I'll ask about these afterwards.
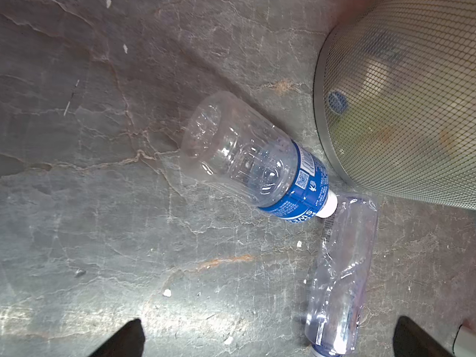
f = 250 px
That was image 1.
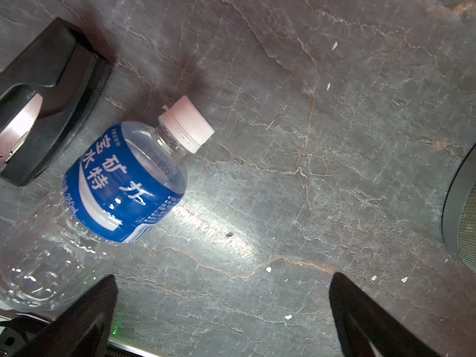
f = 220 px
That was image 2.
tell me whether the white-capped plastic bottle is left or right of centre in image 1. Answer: Right.
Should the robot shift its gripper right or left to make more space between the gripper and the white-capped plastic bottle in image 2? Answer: Right.
